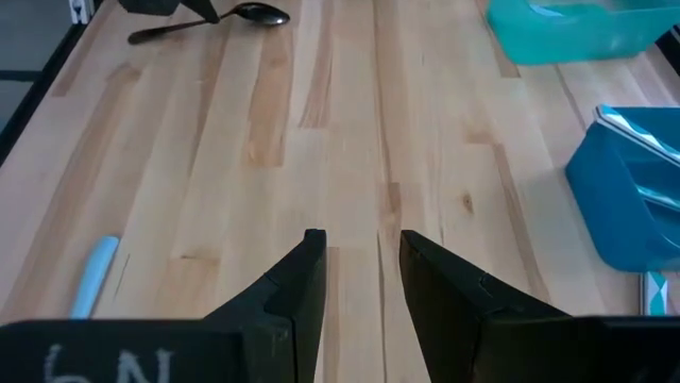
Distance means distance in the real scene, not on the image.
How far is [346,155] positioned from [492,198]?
142 millimetres

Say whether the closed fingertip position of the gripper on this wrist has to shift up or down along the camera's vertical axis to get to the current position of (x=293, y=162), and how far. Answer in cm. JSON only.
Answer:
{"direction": "up", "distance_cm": 4.4}

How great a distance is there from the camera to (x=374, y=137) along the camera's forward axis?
353 mm

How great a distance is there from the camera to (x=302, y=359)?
0.070 meters

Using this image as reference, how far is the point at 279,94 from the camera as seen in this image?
38.5 centimetres

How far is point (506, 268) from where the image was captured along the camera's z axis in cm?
28.4

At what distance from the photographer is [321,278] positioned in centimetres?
8.8

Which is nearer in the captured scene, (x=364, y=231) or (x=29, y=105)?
(x=364, y=231)

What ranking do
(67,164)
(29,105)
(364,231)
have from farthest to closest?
1. (29,105)
2. (67,164)
3. (364,231)

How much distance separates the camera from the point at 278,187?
32.3cm

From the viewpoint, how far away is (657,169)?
32.8 cm

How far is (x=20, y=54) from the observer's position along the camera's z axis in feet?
1.363

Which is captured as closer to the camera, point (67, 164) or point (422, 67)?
point (67, 164)

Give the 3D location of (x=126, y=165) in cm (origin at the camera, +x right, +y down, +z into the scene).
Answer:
(-20.6, -2.2, 33.5)

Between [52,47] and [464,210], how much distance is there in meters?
0.518

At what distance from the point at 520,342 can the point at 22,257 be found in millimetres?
377

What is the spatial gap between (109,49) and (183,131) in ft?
0.583

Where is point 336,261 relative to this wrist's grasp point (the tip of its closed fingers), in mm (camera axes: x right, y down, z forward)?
(-12, 42, 178)

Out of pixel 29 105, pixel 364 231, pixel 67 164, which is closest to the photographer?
pixel 364 231

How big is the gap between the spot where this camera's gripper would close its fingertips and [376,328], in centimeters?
17.5

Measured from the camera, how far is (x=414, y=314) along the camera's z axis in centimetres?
9.2

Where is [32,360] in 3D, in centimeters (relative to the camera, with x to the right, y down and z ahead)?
(-3.0, 1.7, 3.4)

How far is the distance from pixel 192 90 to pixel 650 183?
47.3 cm

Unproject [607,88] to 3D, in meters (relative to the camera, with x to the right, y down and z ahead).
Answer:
(0.307, -0.113, 0.389)

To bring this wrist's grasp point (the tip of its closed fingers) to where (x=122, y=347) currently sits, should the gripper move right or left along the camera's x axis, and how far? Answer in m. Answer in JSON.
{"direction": "left", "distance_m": 0.032}

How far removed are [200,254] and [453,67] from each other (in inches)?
13.44
